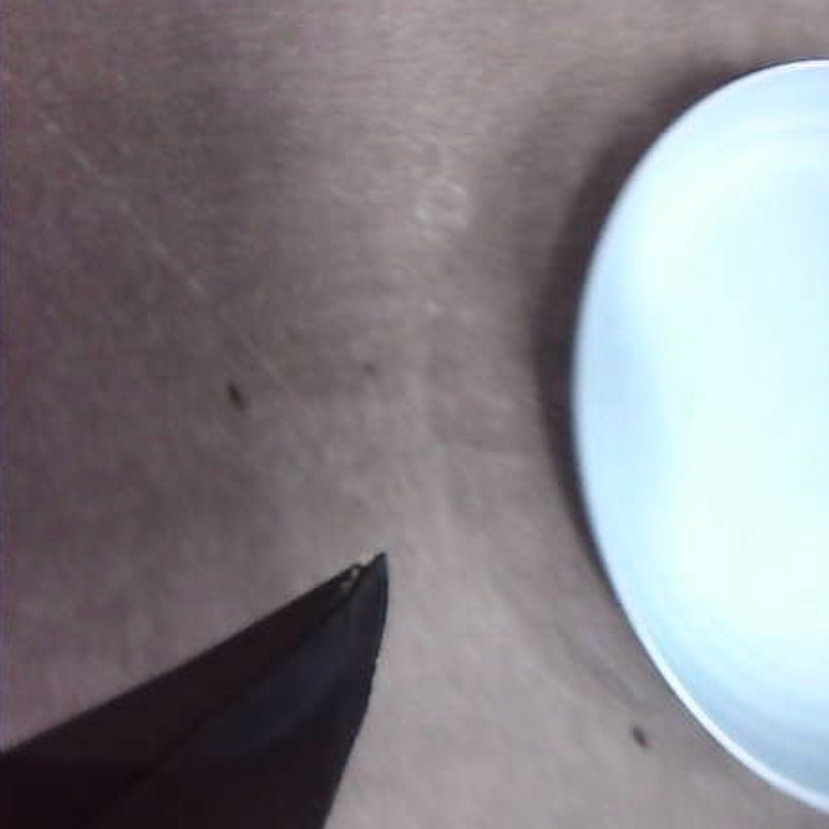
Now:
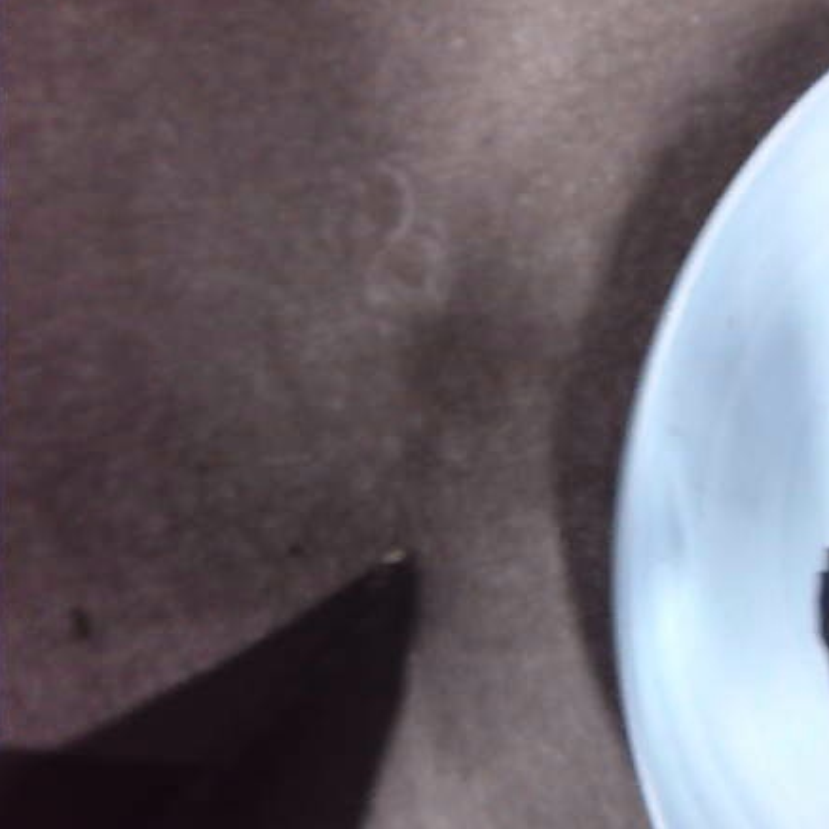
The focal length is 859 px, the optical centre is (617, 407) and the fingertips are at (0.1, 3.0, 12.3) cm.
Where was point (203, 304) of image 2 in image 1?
[318, 205]
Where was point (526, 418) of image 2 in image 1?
[515, 305]
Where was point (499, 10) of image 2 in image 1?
[503, 54]
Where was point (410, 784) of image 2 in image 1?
[435, 531]
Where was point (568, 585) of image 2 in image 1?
[540, 417]
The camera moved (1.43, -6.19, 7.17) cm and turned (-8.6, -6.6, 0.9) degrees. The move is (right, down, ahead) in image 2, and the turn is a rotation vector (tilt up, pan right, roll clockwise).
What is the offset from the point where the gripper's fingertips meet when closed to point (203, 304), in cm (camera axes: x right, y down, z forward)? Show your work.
Match in image 1: (318, 205)
Lens distortion: small
With the camera's turn undone = (318, 205) rotated by (8.6, 6.6, -0.9) degrees = (410, 76)
Parallax in y = 76 - 304 = -228 px
Pixels from centre = 76 - 407 = -331 px
Depth = (focal length × move down - pixels from centre × move ahead) / parallax = (859 × (-6.19) - (-331) × 7.17) / (-228) = (-5317.21 - (-2373.27)) / (-228) = -2943.94 / (-228) = 12.9 cm
Right of the camera = (x - centre x) × depth / focal length = (203 - 617) × 12.9 / 859 = -6.2 cm
Down from the camera = (y - centre y) × depth / focal length = (304 - 407) × 12.9 / 859 = -1.5 cm
From the fingertips = (right, down, depth) - fingertips = (-6.2, -1.5, 12.9) - (0.1, 3.0, 12.3) = (-6.3, -4.5, 0.6) cm
Between the fingers? no
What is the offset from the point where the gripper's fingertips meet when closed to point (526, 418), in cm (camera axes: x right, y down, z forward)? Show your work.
Match in image 1: (515, 305)
Lens distortion: small
With the camera's turn undone = (515, 305) rotated by (8.6, 6.6, -0.9) degrees = (610, 173)
Parallax in y = 173 - 418 = -245 px
Pixels from centre = 173 - 407 = -234 px
Depth = (focal length × move down - pixels from centre × move ahead) / parallax = (859 × (-6.19) - (-234) × 7.17) / (-245) = (-5317.21 - (-1677.78)) / (-245) = -3639.43 / (-245) = 14.9 cm
Right of the camera = (x - centre x) × depth / focal length = (526 - 617) × 14.9 / 859 = -1.6 cm
Down from the camera = (y - centre y) × depth / focal length = (418 - 407) × 14.9 / 859 = 0.2 cm
From the fingertips = (right, down, depth) - fingertips = (-1.6, 0.2, 14.9) - (0.1, 3.0, 12.3) = (-1.7, -2.8, 2.6) cm
Between the fingers? no
